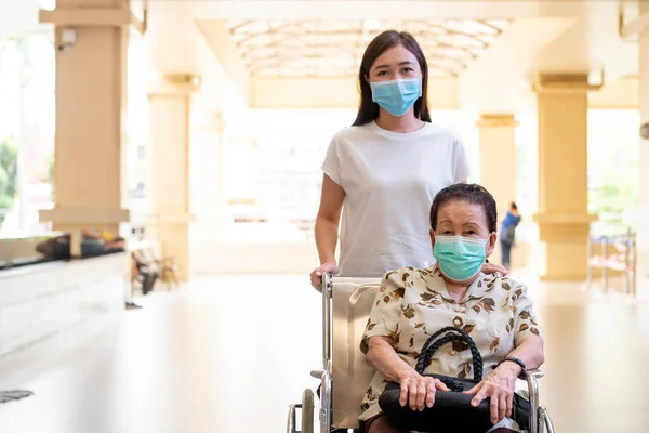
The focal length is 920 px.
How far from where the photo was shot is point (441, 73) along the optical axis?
22.6m

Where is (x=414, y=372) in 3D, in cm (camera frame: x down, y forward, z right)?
(41, 242, 24)

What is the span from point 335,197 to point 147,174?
16306 mm

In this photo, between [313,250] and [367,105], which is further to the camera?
[313,250]

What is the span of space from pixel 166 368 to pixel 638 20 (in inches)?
323

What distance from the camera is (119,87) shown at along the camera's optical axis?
11297 millimetres

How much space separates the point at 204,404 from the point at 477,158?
62.0 feet

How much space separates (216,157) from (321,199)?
21971 mm

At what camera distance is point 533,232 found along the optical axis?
1912 cm

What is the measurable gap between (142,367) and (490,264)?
486cm

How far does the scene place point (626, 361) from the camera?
740 cm

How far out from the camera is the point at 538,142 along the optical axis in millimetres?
18484

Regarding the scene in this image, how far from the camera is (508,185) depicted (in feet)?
77.8

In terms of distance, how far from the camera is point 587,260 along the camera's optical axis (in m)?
17.5

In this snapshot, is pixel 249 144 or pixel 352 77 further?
pixel 249 144

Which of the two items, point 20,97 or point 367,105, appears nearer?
point 367,105

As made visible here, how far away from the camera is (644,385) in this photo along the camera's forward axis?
20.4 ft

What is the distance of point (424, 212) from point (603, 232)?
2215 cm

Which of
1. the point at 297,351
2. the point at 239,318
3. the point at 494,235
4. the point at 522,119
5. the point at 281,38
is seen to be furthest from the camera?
the point at 522,119

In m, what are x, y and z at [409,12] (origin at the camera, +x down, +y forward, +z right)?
(-2.76, 12.48, 1.15)

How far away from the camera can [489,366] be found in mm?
2543

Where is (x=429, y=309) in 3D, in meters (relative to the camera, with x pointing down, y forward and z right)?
(0.26, 2.55, 0.29)

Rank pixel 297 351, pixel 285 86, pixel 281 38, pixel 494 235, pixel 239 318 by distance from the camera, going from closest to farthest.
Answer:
pixel 494 235, pixel 297 351, pixel 239 318, pixel 281 38, pixel 285 86
